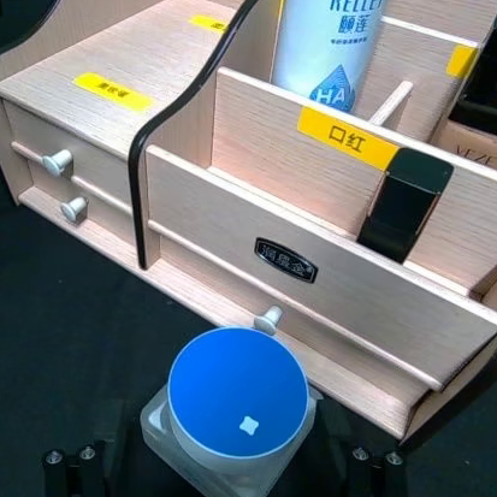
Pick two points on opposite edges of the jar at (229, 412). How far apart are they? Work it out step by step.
Actual size: about 6.9 cm
Opposite edges: (186, 479), (278, 340)
Apparent size = sqrt((278 - 186)^2 + (479 - 340)^2) = 167 px
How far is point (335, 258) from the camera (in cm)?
18.6
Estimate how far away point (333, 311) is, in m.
0.21
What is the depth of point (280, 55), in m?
0.22
